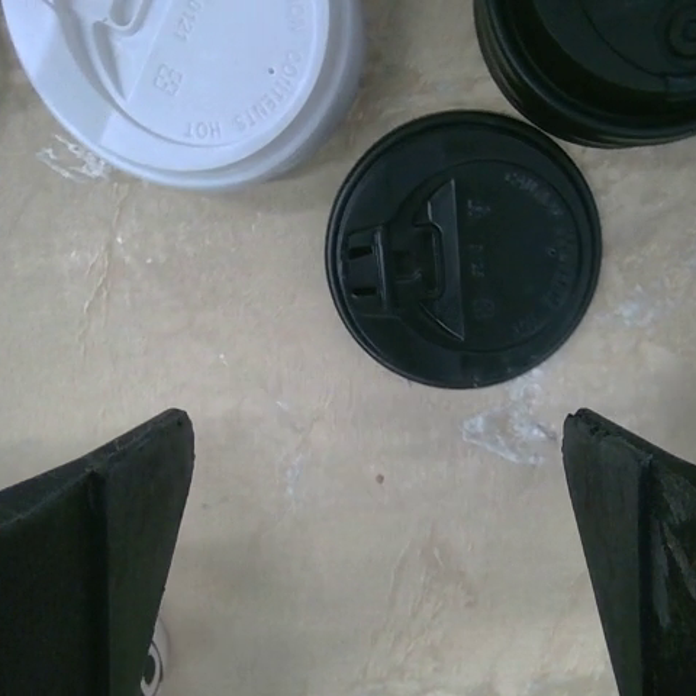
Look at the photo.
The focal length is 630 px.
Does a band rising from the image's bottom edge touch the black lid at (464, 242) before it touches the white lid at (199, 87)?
yes
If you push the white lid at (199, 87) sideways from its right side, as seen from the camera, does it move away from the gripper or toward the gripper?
away from the gripper
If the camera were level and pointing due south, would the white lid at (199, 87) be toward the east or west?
east
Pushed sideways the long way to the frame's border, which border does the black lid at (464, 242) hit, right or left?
left
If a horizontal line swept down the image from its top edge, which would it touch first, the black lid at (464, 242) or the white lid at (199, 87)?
the white lid
